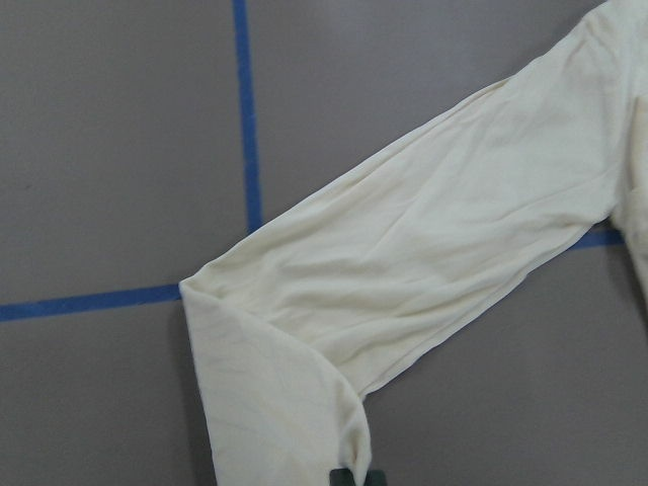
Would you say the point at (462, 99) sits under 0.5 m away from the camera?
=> yes
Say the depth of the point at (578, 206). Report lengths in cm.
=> about 32 cm
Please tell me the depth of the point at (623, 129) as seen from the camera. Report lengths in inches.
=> about 13 in
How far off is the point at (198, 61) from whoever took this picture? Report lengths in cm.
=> about 34 cm
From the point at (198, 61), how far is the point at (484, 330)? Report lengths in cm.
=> about 27 cm
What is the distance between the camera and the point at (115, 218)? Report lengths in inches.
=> about 12 in
